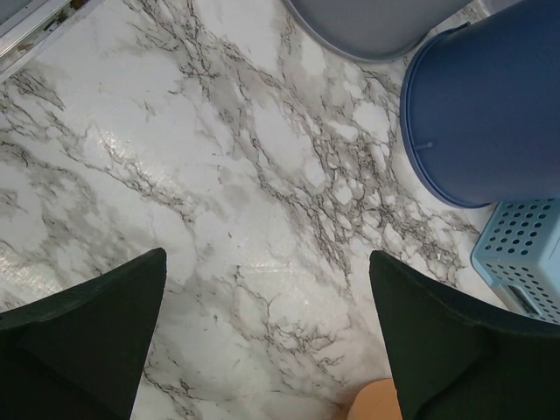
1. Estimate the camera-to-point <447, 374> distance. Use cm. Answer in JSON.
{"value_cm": 8.0}
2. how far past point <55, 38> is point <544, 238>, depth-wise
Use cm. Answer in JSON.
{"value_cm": 14.4}
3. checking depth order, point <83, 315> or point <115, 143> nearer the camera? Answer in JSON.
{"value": "point <83, 315>"}
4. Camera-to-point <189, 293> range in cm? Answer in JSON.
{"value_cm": 32.6}
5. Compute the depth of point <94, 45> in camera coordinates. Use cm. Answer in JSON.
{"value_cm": 29.0}
